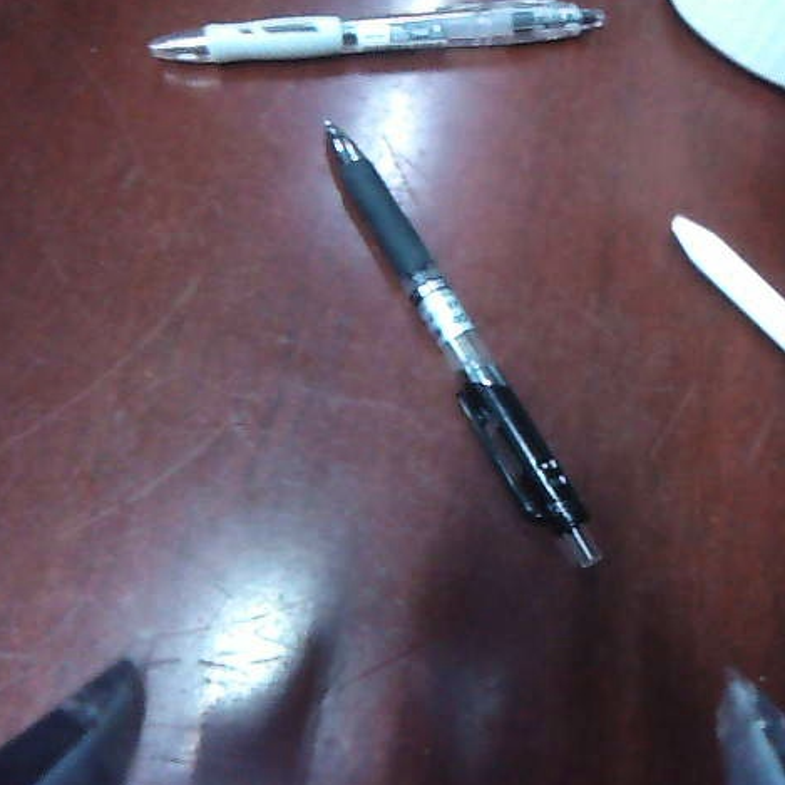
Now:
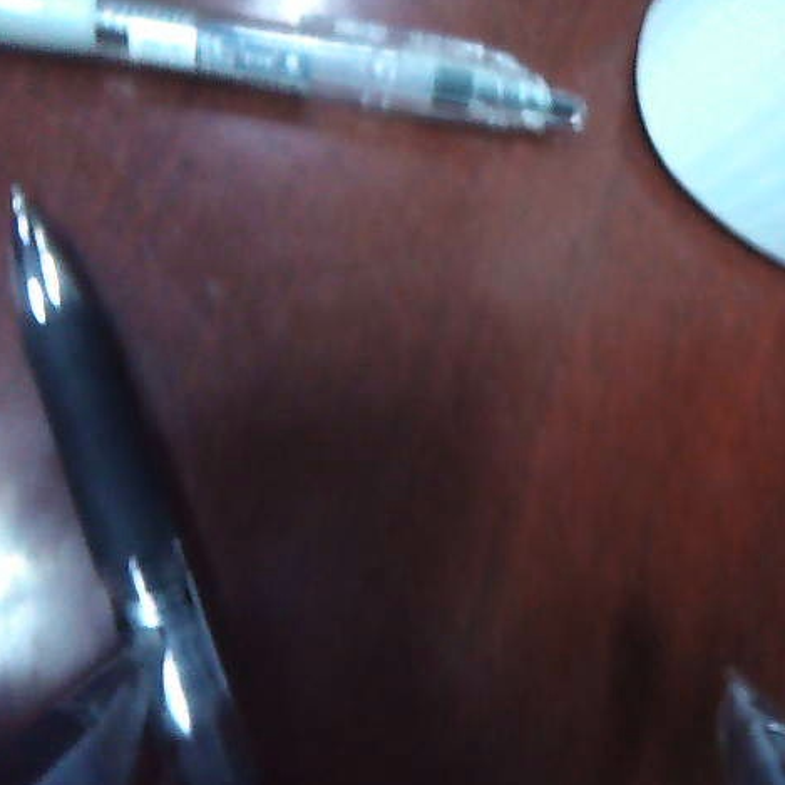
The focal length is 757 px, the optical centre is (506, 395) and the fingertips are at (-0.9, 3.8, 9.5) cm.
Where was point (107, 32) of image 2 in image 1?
[347, 36]
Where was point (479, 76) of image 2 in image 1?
[537, 12]
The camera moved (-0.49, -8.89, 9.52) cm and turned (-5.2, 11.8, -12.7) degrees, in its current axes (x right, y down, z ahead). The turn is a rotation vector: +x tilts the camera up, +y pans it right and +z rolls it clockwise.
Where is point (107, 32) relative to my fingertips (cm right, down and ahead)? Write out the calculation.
In image 1: (347, 36)
Lens distortion: small
Corrected for the turn = (347, 36) rotated by (5.2, -11.8, 12.7) degrees = (266, -124)
Shift in x = 266 - 107 = 159 px
Pixels from centre = 266 - 506 = -240 px
Depth = (focal length * move right - pixels from centre * move ahead) / shift = (757 * (-0.49) - (-240) * 9.52) / 159 = (-370.93 - (-2284.8)) / 159 = 1913.87 / 159 = 12.0 cm
Right of the camera = (x - centre x) * depth / focal length = (107 - 506) * 12.0 / 757 = -6.3 cm
Down from the camera = (y - centre y) * depth / focal length = (32 - 395) * 12.0 / 757 = -5.8 cm
From the fingertips = (right, down, depth) - fingertips = (-6.3, -5.8, 12.0) - (-0.9, 3.8, 9.5) = (-5.4, -9.6, 2.5) cm
Between the fingers? no
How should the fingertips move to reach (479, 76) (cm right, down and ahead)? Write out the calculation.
In image 1: (537, 12)
Lens distortion: small
Corrected for the turn = (537, 12) rotated by (5.2, -11.8, 12.7) degrees = (475, -79)
Shift in y = -79 - 76 = -155 px
Pixels from centre = -79 - 395 = -474 px
Depth = (focal length * move down - pixels from centre * move ahead) / shift = (757 * (-8.89) - (-474) * 9.52) / (-155) = (-6729.73 - (-4512.48)) / (-155) = -2217.25 / (-155) = 14.3 cm
Right of the camera = (x - centre x) * depth / focal length = (479 - 506) * 14.3 / 757 = -0.5 cm
Down from the camera = (y - centre y) * depth / focal length = (76 - 395) * 14.3 / 757 = -6.0 cm
From the fingertips = (right, down, depth) - fingertips = (-0.5, -6.0, 14.3) - (-0.9, 3.8, 9.5) = (0.4, -9.8, 4.8) cm
Between the fingers? no
